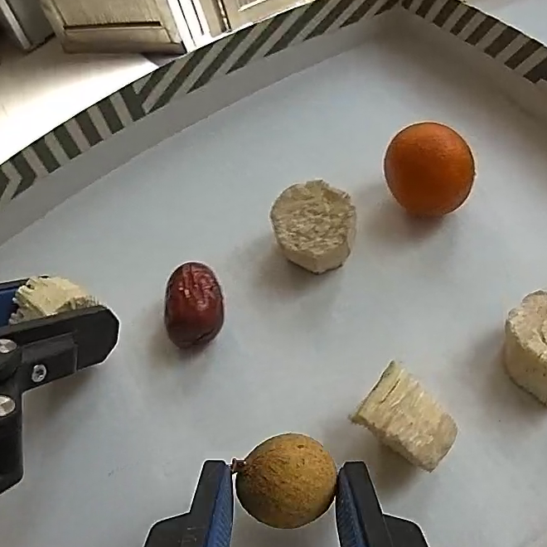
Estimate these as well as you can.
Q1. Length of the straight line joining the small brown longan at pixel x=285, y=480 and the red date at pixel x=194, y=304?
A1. about 0.066m

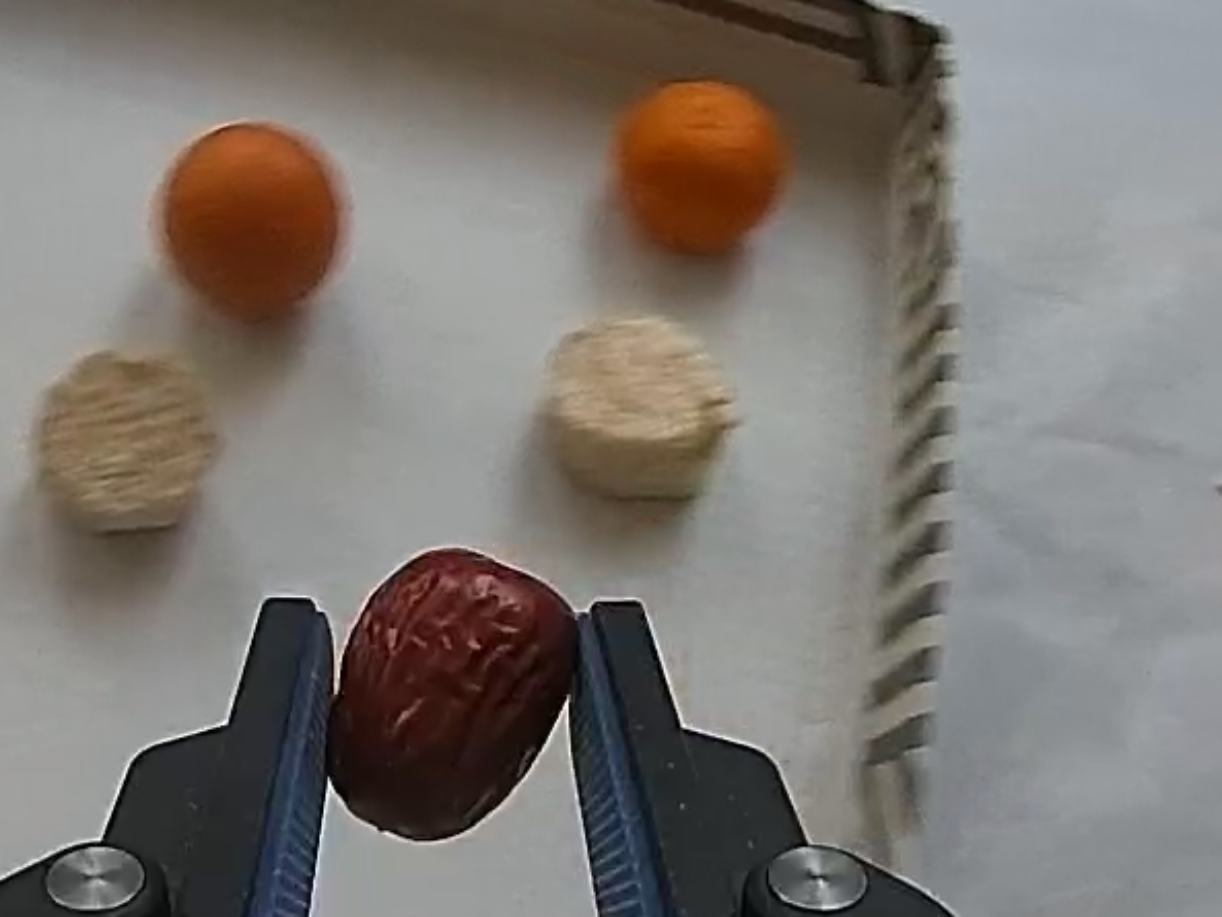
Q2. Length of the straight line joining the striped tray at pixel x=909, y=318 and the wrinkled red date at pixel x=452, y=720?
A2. about 0.141m

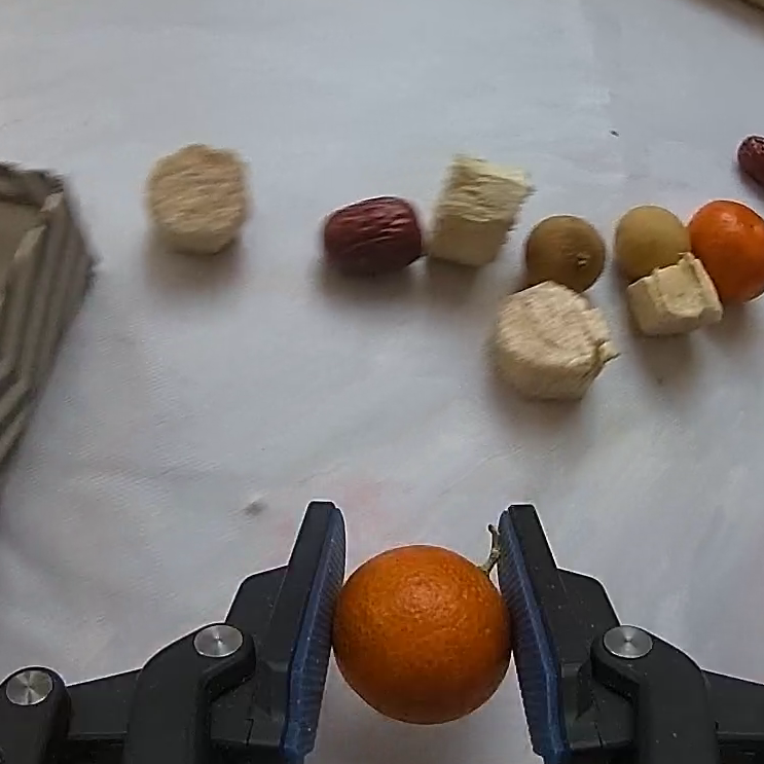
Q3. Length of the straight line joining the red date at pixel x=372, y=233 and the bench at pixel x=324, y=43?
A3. about 0.102m

